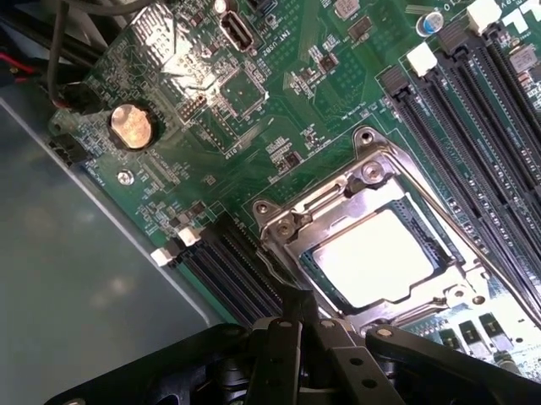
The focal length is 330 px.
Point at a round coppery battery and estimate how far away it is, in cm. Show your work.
Location: (133, 126)
Endpoints: (117, 107), (148, 143)
Span in pixels = √((148 − 117)² + (143 − 107)²) = 48 px
Actual span ≈ 2.0 cm
Distance from the camera = focal length × actual span ÷ span in pixels = 330 × 2.0 ÷ 48 = 13.8 cm
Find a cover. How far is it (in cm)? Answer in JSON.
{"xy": [345, 214], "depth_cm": 14.2}
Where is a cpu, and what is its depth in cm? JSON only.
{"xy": [371, 253], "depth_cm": 14.6}
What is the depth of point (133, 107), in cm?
14.4
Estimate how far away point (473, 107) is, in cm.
11.8
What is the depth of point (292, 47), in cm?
12.7
